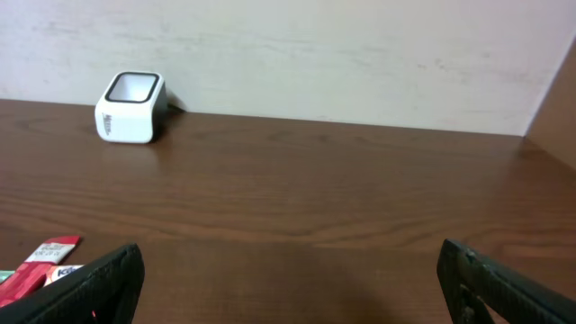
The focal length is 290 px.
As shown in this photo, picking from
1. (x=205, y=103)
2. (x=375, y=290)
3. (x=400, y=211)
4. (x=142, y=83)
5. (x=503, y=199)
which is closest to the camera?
(x=375, y=290)

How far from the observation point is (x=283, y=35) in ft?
1.71

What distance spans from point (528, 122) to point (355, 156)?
0.41 metres

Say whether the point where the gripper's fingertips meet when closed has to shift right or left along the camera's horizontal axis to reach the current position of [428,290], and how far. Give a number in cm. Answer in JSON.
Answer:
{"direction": "right", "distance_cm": 13.7}

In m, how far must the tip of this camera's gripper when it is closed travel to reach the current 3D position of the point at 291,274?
0.20

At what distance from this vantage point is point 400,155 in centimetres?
50.2

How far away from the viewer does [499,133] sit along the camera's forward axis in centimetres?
61.7

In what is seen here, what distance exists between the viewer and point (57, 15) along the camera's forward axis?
0.51m

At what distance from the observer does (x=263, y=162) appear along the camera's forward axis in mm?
451

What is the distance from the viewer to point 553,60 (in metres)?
0.54

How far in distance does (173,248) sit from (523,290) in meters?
0.29

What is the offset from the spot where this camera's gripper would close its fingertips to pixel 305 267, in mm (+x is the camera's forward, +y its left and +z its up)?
(194, -20, -71)

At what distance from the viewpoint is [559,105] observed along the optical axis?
21.44 inches

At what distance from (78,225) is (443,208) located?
1.440 feet

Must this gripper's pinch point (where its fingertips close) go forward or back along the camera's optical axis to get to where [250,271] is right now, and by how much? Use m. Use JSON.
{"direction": "forward", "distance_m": 0.186}

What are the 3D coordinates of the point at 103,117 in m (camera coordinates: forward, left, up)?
(0.444, 0.279, 0.066)

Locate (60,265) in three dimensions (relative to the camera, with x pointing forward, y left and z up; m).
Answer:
(0.270, 0.210, -0.098)

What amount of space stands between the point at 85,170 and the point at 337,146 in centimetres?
38.5

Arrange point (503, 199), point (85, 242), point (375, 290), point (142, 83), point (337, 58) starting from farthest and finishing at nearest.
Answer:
point (337, 58)
point (142, 83)
point (503, 199)
point (85, 242)
point (375, 290)

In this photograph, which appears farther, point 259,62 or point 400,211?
point 259,62

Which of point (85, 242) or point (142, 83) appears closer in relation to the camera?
point (85, 242)

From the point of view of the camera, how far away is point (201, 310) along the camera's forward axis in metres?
0.24

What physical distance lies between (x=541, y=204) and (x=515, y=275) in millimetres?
457

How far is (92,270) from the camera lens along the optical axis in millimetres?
73

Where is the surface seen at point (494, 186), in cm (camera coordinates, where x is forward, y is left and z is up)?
(43.7, -31.6, -3.9)

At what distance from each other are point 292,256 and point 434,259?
151 mm

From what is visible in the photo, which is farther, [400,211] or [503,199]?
[503,199]
